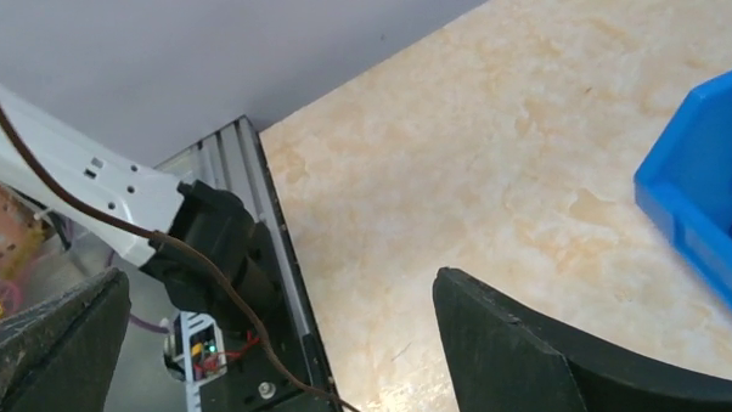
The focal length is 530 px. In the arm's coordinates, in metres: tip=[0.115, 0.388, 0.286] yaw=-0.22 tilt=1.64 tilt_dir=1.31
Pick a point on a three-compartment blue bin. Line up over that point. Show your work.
Three-compartment blue bin: at (725, 171)
Spot straight below the gripper: below the image
Offset right in the image ≈ 0.216 m
Offset up in the image ≈ 0.167 m
Image right, in the arm's axes = (cos(yaw), sin(yaw)) = (cos(-0.22), sin(-0.22)) = (0.976, -0.218)
Image up, in the arm's axes = (-sin(yaw), cos(yaw)) = (0.218, 0.976)
Move = offset right × image right + offset up × image up = 0.216 × (0.976, -0.218) + 0.167 × (0.218, 0.976) = (0.247, 0.116) m
Goal = tip + move = (0.115, 0.388) + (0.247, 0.116) = (0.362, 0.504) m
Distance to move = √(0.247² + 0.116²) = 0.273 m
Lined up to begin with (within 0.02 m)? 0.273 ≥ 0.02, so no
